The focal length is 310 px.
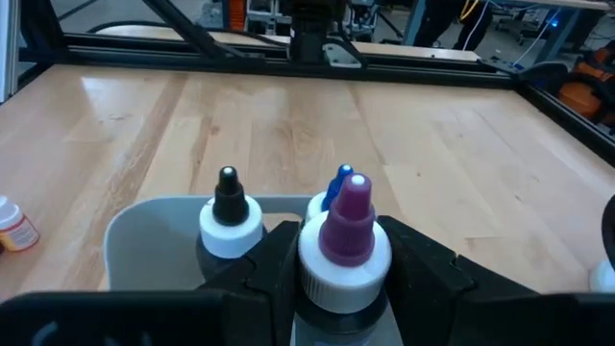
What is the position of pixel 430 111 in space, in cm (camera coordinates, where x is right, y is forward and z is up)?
(17.2, 44.1, 9.2)

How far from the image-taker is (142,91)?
0.400 m

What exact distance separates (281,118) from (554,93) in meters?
0.483

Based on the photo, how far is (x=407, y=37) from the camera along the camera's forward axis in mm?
2303

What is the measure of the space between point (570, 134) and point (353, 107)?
12.04 inches

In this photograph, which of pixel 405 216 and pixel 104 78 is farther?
pixel 104 78

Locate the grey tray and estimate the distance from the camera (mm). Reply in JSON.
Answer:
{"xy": [144, 226], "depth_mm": 157}

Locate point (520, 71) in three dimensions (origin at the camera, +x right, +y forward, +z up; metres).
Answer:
(0.357, 0.526, 0.177)

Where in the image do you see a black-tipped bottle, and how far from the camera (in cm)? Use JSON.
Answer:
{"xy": [229, 223], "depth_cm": 13.1}

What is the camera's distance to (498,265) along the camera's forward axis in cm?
25.3

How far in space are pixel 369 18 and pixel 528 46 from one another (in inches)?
102.19

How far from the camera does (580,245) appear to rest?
279mm

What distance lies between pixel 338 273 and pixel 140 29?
1.956ft

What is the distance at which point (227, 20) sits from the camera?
2200 mm

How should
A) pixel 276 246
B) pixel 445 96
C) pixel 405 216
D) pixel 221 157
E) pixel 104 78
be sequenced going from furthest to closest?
1. pixel 445 96
2. pixel 104 78
3. pixel 221 157
4. pixel 405 216
5. pixel 276 246

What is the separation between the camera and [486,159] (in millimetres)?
366

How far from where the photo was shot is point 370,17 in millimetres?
1862

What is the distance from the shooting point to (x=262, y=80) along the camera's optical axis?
0.457 m

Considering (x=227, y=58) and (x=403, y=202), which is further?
(x=227, y=58)
